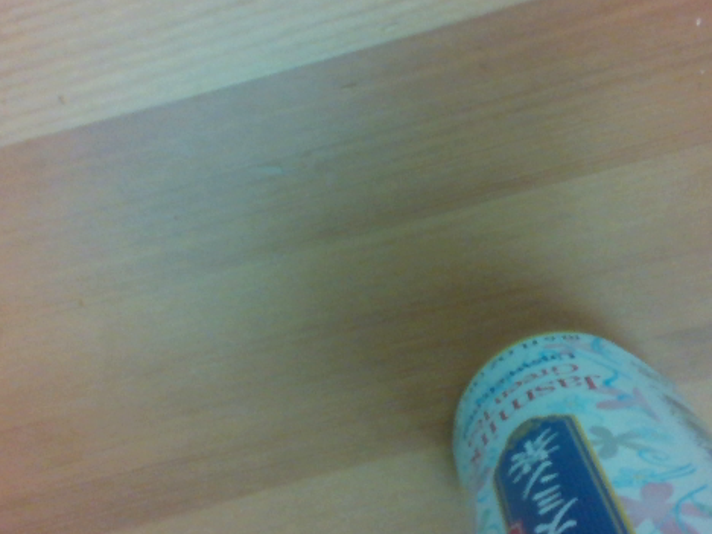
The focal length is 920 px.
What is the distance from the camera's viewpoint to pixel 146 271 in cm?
22.6

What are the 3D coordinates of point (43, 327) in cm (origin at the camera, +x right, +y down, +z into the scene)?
(-7.7, 1.5, 22.9)

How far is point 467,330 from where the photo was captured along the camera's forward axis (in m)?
0.228

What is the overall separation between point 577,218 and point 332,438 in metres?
0.082

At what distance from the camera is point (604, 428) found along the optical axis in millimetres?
163

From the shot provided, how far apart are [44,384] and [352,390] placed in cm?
7.6

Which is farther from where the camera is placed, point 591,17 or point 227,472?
point 227,472

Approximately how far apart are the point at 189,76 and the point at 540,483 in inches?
4.82

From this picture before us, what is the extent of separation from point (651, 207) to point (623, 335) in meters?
0.032

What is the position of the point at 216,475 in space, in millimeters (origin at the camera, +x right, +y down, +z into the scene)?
(-35, 53, 237)

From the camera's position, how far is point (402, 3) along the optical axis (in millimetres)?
212

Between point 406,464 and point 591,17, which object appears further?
point 406,464

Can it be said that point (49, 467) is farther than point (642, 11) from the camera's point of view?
Yes

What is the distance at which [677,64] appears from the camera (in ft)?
0.701

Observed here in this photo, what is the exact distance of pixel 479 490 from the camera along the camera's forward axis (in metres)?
0.179

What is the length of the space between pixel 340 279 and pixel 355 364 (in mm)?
22

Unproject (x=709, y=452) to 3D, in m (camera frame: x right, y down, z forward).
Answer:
(0.060, 0.032, 0.159)

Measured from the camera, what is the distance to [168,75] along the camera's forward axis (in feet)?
0.707

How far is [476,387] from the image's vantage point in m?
0.217

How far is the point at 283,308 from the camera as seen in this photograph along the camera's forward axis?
0.227 m

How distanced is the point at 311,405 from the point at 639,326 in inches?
3.28
